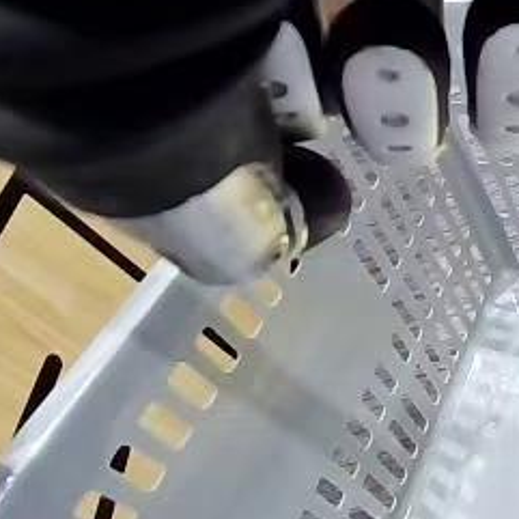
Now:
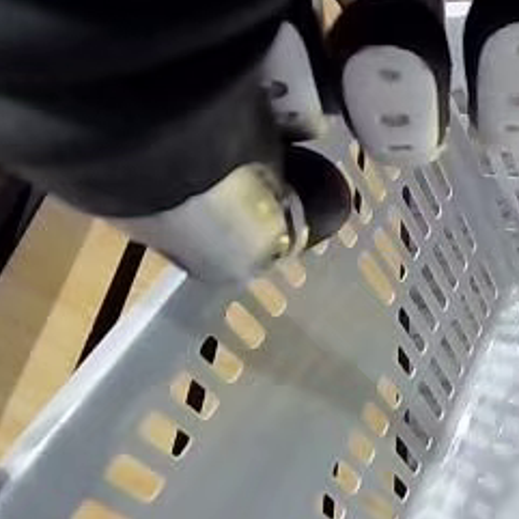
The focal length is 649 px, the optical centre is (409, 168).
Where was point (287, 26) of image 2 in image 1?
on the gripper
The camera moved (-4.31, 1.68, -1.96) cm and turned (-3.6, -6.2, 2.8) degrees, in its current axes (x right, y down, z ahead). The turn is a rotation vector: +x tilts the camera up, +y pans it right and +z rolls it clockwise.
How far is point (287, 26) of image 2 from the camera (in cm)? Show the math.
Match in image 1: it moves with the camera, so can't triangulate
Estimated depth ≈ 7.7 cm
